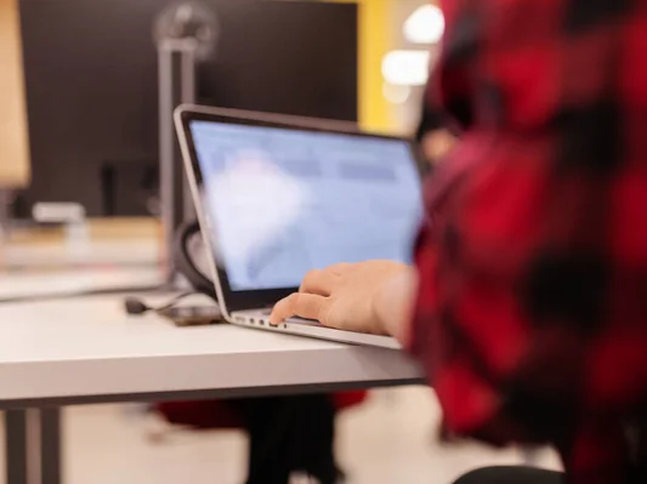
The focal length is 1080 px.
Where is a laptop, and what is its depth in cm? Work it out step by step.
Location: (294, 205)
Edges: (187, 176), (410, 239)
Size in the image = √((410 − 187)² + (239 − 176)²) = 232 px
True size ≈ 27.1 cm
Depth = focal length × true size ÷ size in the image = 1080 × 27.1 ÷ 232 = 126.2 cm
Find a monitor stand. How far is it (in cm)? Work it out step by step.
Location: (168, 141)
Edges: (170, 284), (177, 39)
Size in the image = √((177 − 170)² + (284 − 39)²) = 245 px
True size ≈ 35.6 cm
Depth = focal length × true size ÷ size in the image = 1080 × 35.6 ÷ 245 = 156.9 cm
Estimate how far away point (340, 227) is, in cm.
131.2
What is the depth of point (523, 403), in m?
0.80
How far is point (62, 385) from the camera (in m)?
0.99
